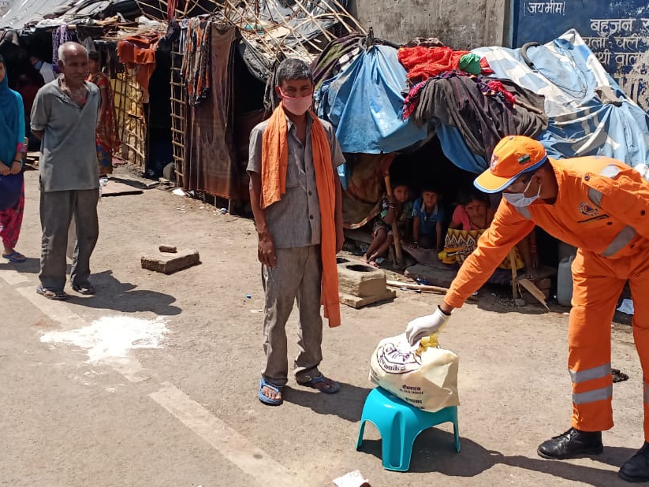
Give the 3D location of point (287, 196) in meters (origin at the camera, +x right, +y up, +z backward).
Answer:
(-0.20, 0.25, -4.26)

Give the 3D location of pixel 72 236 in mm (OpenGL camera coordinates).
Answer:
(-2236, 69, -7153)

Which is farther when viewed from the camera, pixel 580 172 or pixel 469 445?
pixel 469 445

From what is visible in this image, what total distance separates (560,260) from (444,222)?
1.38 m

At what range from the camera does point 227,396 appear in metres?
4.59

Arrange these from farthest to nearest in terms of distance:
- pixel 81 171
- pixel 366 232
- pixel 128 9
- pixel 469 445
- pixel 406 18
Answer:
pixel 128 9 → pixel 406 18 → pixel 366 232 → pixel 81 171 → pixel 469 445

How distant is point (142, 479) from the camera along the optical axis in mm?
3677

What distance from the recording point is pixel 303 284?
443cm

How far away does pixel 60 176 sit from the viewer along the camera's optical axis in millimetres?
6060

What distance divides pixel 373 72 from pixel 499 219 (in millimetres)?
3977

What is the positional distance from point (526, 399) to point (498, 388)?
205 mm

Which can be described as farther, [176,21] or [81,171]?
[176,21]

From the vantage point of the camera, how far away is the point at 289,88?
4.15m

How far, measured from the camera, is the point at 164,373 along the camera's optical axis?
4.91 m

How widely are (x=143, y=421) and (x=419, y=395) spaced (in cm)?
152

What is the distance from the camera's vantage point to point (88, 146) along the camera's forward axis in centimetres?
617

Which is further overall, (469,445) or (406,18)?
(406,18)

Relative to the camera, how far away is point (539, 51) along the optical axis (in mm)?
7643

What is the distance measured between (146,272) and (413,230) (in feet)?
8.22

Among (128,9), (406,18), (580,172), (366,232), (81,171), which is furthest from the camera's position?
(128,9)

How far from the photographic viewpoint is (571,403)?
4.58 meters

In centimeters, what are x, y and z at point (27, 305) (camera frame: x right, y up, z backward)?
(-225, -47, -613)

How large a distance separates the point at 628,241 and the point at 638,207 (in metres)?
0.19
